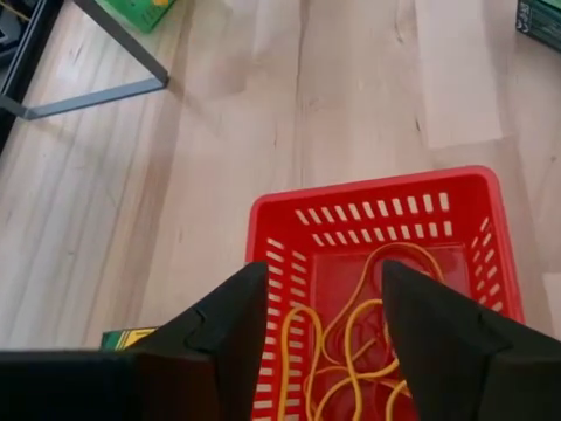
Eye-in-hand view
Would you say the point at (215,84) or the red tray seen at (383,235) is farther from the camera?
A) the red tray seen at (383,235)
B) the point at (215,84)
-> B
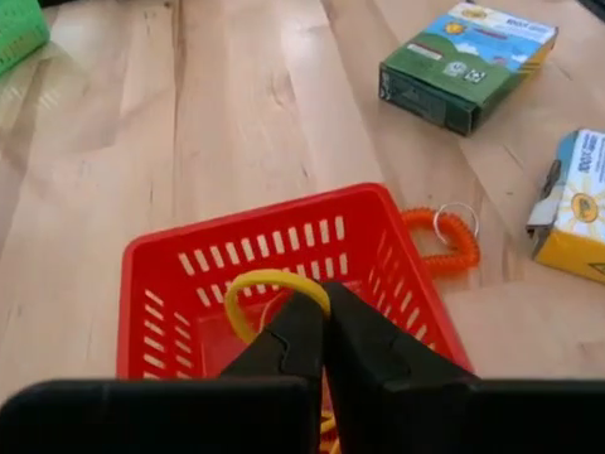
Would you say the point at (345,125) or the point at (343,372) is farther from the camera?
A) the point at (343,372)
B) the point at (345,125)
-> B
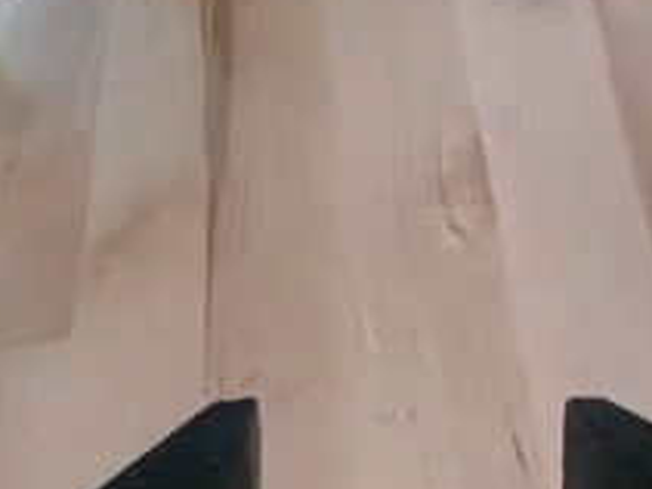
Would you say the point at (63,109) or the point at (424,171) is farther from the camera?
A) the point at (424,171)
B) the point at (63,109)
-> B
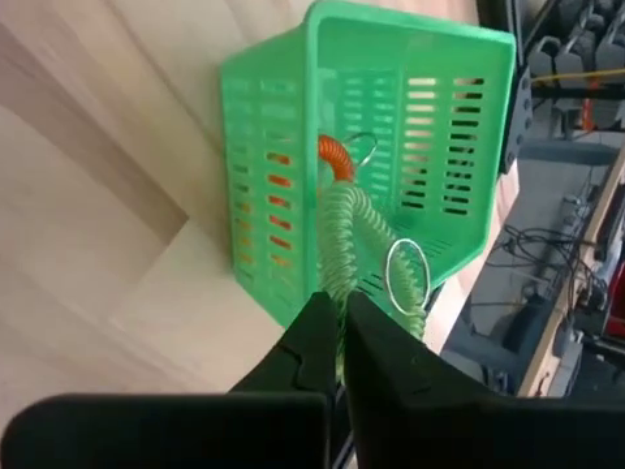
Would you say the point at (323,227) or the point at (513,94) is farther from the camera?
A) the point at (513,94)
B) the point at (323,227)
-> A
